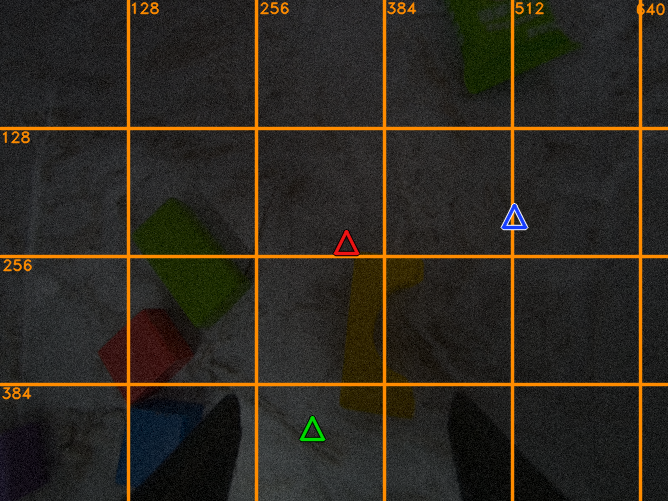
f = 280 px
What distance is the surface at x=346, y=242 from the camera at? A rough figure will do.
15 centimetres
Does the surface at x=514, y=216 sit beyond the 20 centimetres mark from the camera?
no
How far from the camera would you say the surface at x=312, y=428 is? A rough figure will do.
14 centimetres
